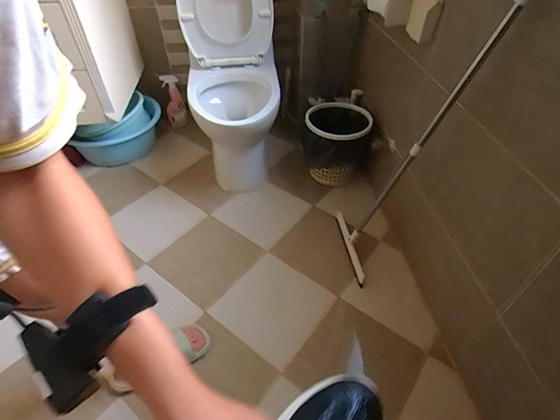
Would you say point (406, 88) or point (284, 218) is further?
point (284, 218)

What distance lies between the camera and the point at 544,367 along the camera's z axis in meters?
0.704

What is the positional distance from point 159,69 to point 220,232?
2.750ft

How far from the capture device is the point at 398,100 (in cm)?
114.2

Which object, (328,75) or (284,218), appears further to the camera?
(328,75)

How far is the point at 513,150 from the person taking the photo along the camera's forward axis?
0.765m

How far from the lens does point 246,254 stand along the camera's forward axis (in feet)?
3.897

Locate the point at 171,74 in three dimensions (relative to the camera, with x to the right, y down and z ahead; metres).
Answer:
(-0.493, -0.614, 1.550)

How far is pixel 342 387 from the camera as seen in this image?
1.345 ft

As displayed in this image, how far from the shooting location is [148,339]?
0.260 m

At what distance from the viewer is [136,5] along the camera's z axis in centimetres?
143.2

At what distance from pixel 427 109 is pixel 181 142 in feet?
3.666

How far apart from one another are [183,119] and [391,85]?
0.963 meters

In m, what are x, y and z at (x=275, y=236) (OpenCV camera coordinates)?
(-0.016, 0.101, 1.280)

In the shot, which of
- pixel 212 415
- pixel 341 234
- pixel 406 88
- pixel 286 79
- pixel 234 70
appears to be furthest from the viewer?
pixel 286 79

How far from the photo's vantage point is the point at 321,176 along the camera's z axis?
132.2 centimetres

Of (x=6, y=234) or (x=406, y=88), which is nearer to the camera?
(x=6, y=234)

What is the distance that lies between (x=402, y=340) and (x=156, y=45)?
4.944ft

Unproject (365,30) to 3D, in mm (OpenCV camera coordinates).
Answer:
(292, -613, 1150)

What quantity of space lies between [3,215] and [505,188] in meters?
0.995

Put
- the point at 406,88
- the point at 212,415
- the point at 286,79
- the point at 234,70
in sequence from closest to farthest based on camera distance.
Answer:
the point at 212,415 < the point at 406,88 < the point at 234,70 < the point at 286,79

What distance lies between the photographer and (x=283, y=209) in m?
1.317

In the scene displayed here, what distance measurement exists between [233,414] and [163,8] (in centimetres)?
156.5
